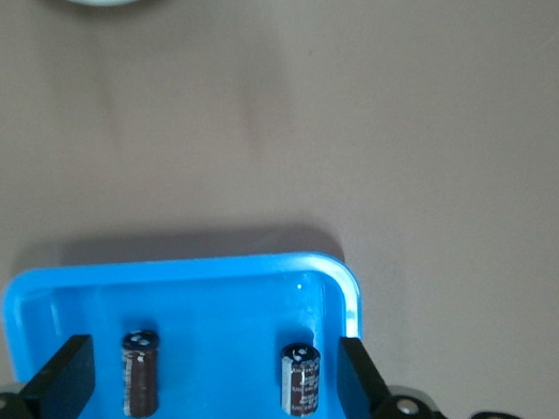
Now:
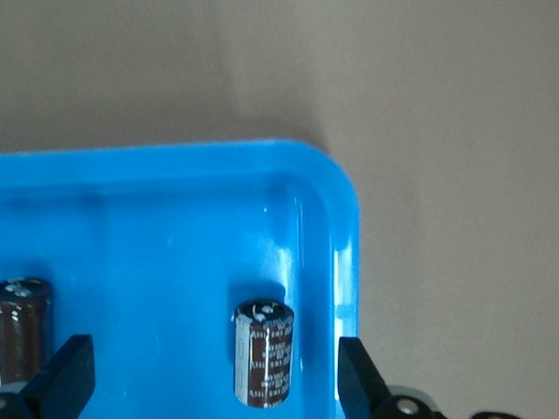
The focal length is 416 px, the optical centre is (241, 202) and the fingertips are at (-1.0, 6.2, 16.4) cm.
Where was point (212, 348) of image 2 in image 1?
[265, 376]
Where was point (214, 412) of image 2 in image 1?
[267, 418]
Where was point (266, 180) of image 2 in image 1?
[300, 272]
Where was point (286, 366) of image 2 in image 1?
[316, 389]
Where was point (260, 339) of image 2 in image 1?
[298, 373]
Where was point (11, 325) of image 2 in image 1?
[137, 365]
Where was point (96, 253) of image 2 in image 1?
[188, 315]
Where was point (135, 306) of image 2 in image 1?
[213, 348]
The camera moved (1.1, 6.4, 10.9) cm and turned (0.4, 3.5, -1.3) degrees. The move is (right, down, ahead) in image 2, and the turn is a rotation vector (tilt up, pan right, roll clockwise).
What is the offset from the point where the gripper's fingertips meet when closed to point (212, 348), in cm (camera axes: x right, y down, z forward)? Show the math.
In image 1: (265, 376)
Lens distortion: small
Without the rotation = (265, 376) rotated by (-0.4, -3.5, 1.3) degrees = (236, 379)
Parallax in y = 379 − 348 = 31 px
Pixels from centre = 379 − 202 = 177 px
Depth = (focal length × move down − pixels from centre × move ahead) / parallax = (416 × 6.4 − 177 × 10.9) / 31 = (2662.4 − 1929.3) / 31 = 733.1 / 31 = 23.6 cm
Right of the camera = (x − centre x) × depth / focal length = (212 − 241) × 23.6 / 416 = -1.6 cm
Down from the camera = (y − centre y) × depth / focal length = (348 − 202) × 23.6 / 416 = 8.3 cm
From the fingertips = (right, down, depth) − fingertips = (-1.6, 8.3, 23.6) − (-1.0, 6.2, 16.4) = (-0.6, 2.1, 7.2) cm
Would the fingertips close on that exact spot? no
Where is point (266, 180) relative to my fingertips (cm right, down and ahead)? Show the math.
In image 1: (300, 272)
Lens distortion: small
Without the rotation = (300, 272) rotated by (-0.4, -3.5, 1.3) degrees = (273, 276)
Parallax in y = 276 − 180 = 96 px
Pixels from centre = 276 − 202 = 74 px
Depth = (focal length × move down − pixels from centre × move ahead) / parallax = (416 × 6.4 − 74 × 10.9) / 96 = (2662.4 − 806.6) / 96 = 1855.8 / 96 = 19.3 cm
Right of the camera = (x − centre x) × depth / focal length = (266 − 241) × 19.3 / 416 = 1.2 cm
Down from the camera = (y − centre y) × depth / focal length = (180 − 202) × 19.3 / 416 = -1.0 cm
From the fingertips = (right, down, depth) − fingertips = (1.2, -1.0, 19.3) − (-1.0, 6.2, 16.4) = (2.2, -7.2, 2.9) cm
Would the fingertips close on that exact spot? no
